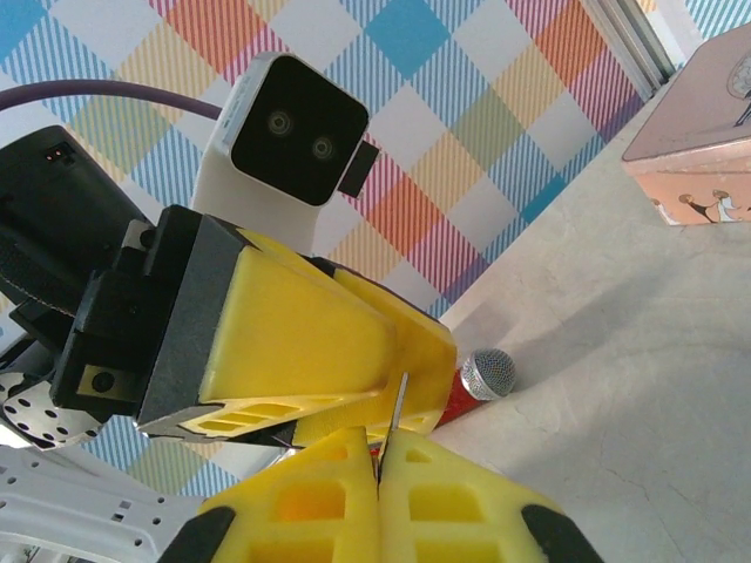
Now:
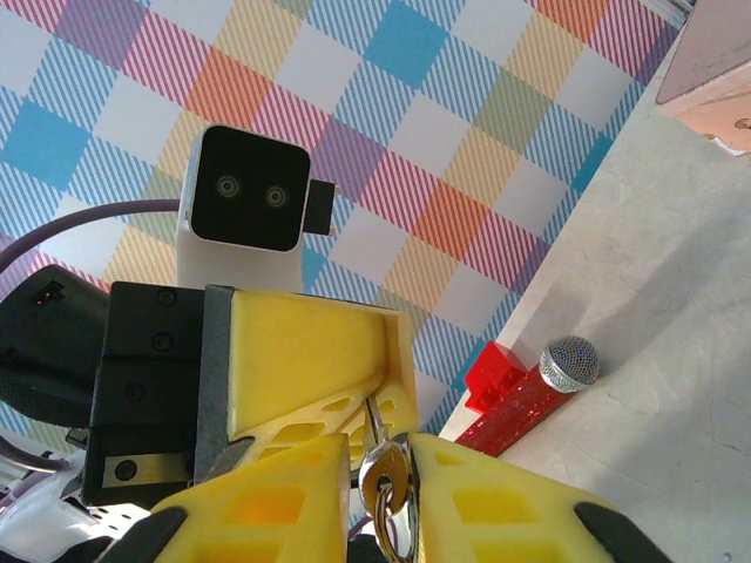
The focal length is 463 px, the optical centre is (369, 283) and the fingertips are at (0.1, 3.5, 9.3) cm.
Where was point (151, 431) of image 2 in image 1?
[131, 349]
